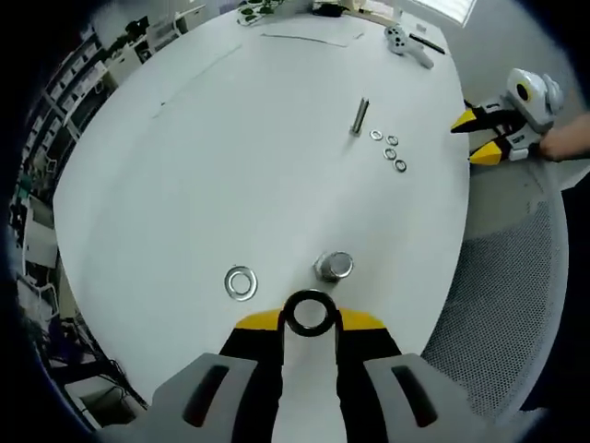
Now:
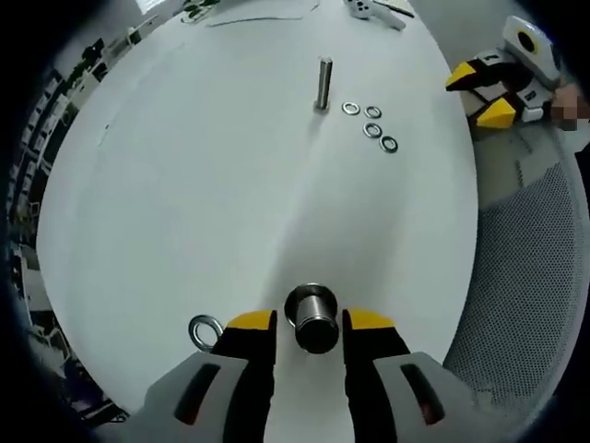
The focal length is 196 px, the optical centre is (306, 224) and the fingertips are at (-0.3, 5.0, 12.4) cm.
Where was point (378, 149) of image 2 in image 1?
[391, 169]
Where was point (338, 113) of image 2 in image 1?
[366, 137]
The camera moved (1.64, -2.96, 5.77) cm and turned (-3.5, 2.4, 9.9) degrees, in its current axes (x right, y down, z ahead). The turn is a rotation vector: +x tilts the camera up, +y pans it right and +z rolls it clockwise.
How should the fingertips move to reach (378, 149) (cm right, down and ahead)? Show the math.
Match in image 1: (391, 169)
Lens distortion: small
Corrected for the turn = (391, 169) rotated by (3.5, -2.4, -9.9) degrees = (371, 144)
Shift in x = 371 - 378 = -7 px, too small to triangulate
Depth ≈ 16.4 cm
Right of the camera ≈ 6.7 cm
Down from the camera ≈ -6.9 cm
Offset = (right, down, depth) - fingertips = (6.7, -6.9, 16.4) - (-0.3, 5.0, 12.4) = (7.0, -11.9, 4.0) cm
Between the fingers? no
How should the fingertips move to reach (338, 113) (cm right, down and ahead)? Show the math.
Match in image 1: (366, 137)
Lens distortion: too large to triangulate
Depth ≈ 17.2 cm
Right of the camera ≈ 3.2 cm
Down from the camera ≈ -11.2 cm
Offset = (right, down, depth) - fingertips = (3.2, -11.2, 17.2) - (-0.3, 5.0, 12.4) = (3.5, -16.2, 4.8) cm
Between the fingers? no
